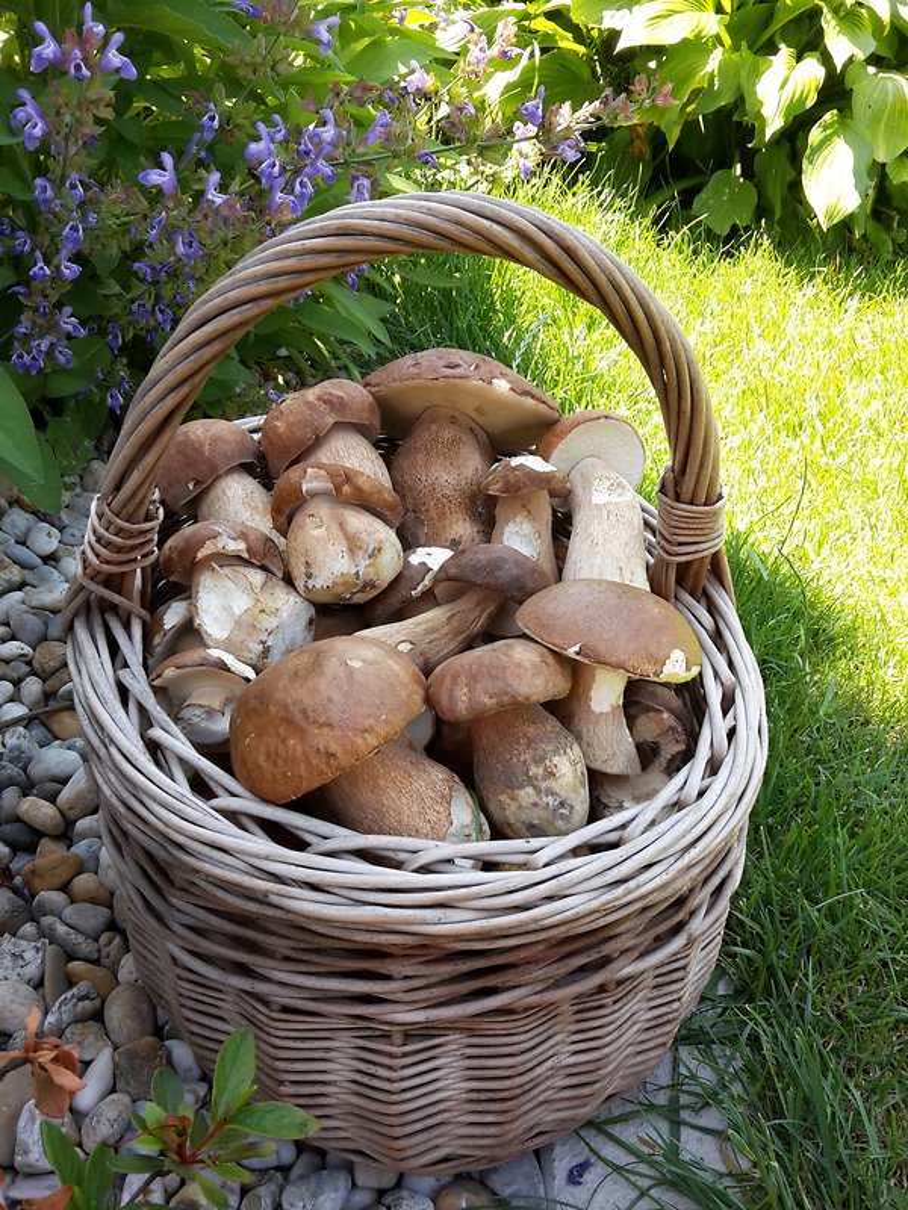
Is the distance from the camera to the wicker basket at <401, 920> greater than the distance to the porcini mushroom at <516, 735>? Nope.
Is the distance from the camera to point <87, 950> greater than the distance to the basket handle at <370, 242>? Yep.
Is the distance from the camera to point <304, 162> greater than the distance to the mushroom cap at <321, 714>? Yep.
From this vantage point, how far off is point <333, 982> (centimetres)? 89 cm.
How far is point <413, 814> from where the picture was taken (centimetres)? 98 cm.
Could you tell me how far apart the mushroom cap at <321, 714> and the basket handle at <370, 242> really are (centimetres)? 25 cm.
